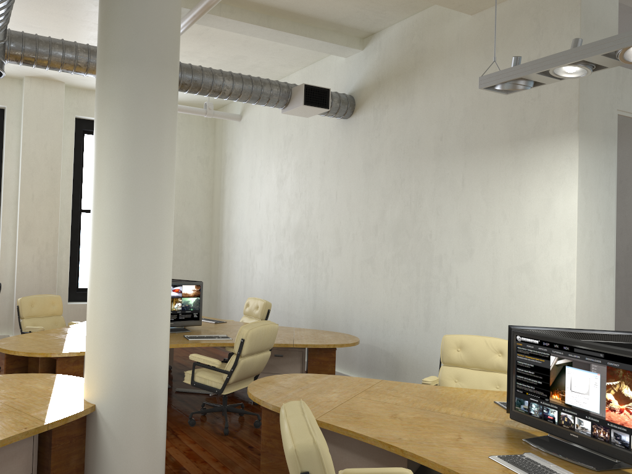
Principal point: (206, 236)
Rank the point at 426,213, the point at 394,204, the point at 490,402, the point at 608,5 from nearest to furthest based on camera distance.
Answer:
the point at 490,402 → the point at 608,5 → the point at 426,213 → the point at 394,204

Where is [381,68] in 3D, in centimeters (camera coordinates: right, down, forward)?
(214, -206, 669)

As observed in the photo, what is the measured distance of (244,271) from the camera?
9567mm

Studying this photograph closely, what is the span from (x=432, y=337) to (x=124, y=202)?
4.11 metres

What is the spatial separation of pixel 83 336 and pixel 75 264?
440 centimetres

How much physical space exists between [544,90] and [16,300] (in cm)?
775

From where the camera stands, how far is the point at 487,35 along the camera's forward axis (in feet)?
17.7

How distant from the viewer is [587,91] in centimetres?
462

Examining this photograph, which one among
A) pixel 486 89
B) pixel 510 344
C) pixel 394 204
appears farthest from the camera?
pixel 394 204

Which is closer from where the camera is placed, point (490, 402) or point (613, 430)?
point (613, 430)

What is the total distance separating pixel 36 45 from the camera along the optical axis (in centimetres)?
538

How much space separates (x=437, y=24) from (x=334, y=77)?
1.75m

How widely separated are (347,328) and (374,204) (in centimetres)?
164

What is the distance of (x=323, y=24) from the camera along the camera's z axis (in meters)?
6.61

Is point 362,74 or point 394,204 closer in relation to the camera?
point 394,204

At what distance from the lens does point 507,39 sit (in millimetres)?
5185

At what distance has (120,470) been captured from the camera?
317 cm

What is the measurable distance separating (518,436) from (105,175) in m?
2.69

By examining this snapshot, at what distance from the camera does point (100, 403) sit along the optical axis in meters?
3.20

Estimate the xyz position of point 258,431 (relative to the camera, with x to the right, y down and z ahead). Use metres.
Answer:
(0.48, 1.81, 5.10)

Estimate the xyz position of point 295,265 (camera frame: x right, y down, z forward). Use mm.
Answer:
(1331, 419, 8163)

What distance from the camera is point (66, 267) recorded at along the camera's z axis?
377 inches

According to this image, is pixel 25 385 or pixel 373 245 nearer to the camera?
pixel 25 385
